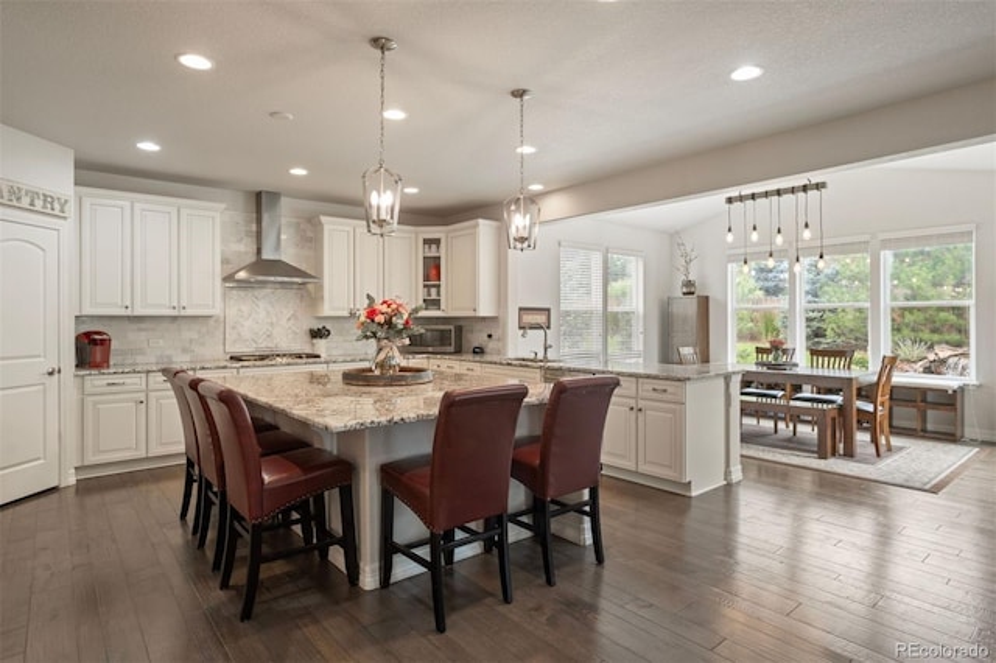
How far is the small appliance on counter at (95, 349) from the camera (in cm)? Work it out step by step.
Edges: (93, 329), (93, 369)
Real size ≈ 34.3 cm
Apparent size = 369 − 329 = 40 px
Focal length ≈ 580 px
Distance = focal length × real size / apparent size = 580 × 34.3 / 40 = 497.4 cm
